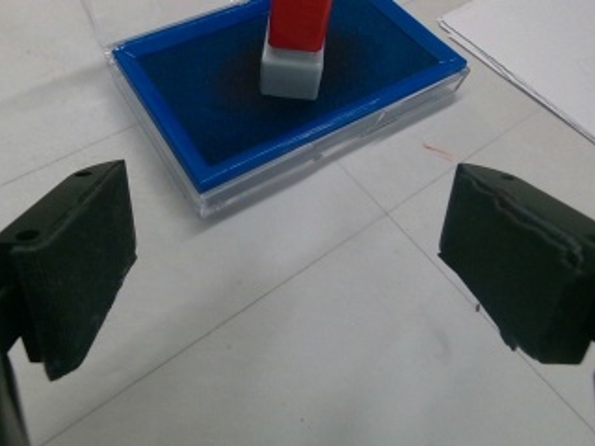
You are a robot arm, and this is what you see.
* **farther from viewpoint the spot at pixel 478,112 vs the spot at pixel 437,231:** The spot at pixel 478,112
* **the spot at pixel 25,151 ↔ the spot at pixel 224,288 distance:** 0.100 meters
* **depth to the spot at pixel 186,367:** 0.123 meters
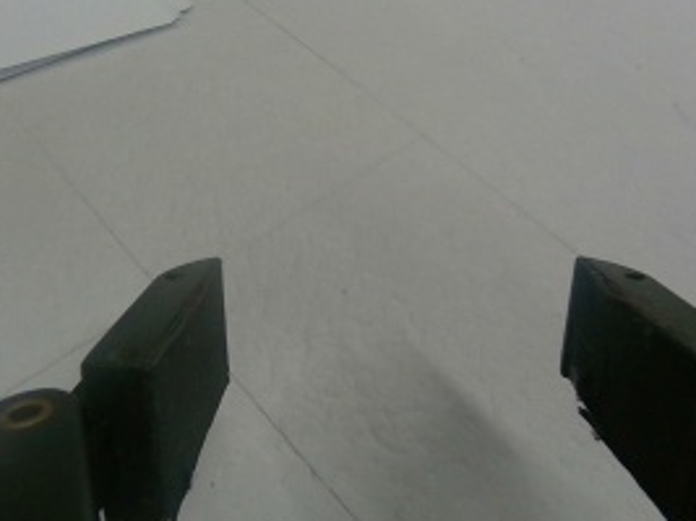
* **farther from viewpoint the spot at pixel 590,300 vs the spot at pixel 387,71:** The spot at pixel 387,71
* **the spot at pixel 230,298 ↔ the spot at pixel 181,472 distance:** 0.067 meters
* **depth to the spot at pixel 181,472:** 0.072 meters
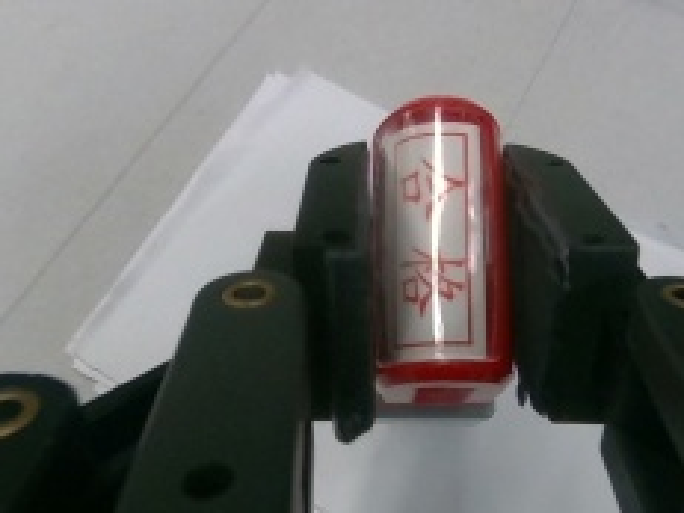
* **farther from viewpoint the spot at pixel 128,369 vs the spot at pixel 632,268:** The spot at pixel 128,369
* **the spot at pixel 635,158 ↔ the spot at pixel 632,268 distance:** 0.127 meters
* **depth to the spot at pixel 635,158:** 0.191 meters
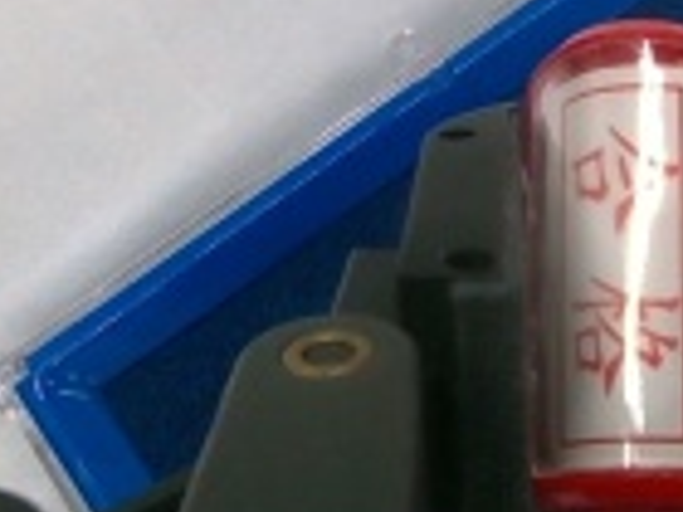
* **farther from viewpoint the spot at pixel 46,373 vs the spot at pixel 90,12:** The spot at pixel 90,12
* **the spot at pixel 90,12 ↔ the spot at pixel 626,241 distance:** 0.108 meters
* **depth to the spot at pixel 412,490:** 0.067 meters
